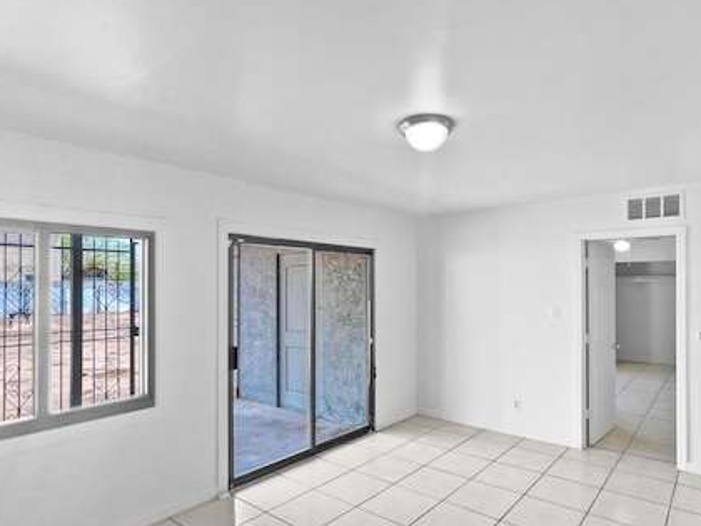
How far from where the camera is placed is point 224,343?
3.68m

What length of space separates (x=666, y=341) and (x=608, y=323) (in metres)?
5.30

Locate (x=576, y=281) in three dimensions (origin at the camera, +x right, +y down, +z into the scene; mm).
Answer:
(2186, 180, 4253)

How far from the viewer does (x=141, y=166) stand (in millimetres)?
3298

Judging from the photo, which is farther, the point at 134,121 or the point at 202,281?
the point at 202,281

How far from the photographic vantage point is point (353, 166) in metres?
3.32

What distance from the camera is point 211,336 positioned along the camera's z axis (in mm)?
3606

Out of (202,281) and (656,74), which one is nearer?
(656,74)

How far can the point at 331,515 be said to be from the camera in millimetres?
3212

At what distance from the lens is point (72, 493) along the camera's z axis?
2.88 metres

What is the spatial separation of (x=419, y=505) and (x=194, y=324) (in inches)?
83.1

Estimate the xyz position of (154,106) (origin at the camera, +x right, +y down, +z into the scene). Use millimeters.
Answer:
(-926, -750, 2347)

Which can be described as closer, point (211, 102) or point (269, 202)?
point (211, 102)

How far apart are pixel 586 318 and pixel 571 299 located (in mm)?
248

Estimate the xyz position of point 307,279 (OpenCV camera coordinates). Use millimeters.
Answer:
(-401, 176, 4725)

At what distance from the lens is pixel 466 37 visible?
5.27 feet

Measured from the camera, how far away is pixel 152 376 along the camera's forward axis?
329 centimetres

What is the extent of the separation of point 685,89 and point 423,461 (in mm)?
3449

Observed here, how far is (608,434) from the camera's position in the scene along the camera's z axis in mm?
4637

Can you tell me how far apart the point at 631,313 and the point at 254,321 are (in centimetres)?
791

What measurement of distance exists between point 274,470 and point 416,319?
7.94ft

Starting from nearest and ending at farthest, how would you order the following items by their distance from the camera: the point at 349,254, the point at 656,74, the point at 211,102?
the point at 656,74 → the point at 211,102 → the point at 349,254

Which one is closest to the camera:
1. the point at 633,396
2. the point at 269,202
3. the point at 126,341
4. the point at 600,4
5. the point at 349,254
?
the point at 600,4
